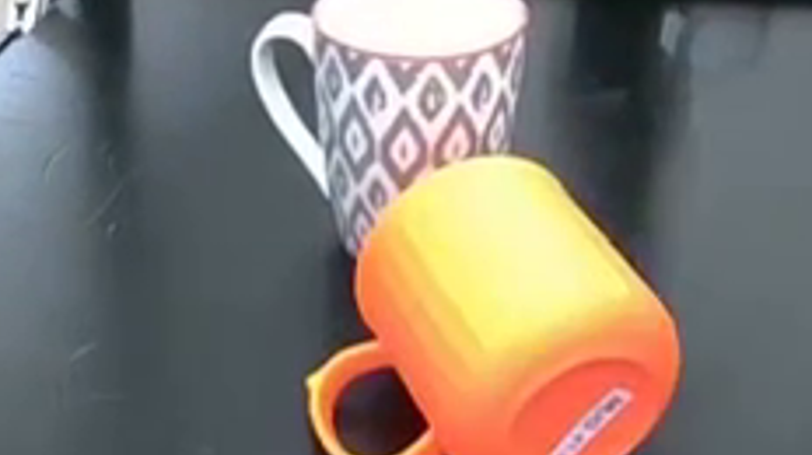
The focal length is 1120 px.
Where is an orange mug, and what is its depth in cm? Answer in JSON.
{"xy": [526, 334], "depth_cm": 33.1}
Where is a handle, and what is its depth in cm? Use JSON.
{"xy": [355, 362], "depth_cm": 40.8}
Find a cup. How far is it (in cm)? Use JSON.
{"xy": [411, 33], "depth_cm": 42.2}
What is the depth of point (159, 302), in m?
0.468
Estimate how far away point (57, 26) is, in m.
0.703
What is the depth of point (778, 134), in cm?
54.9
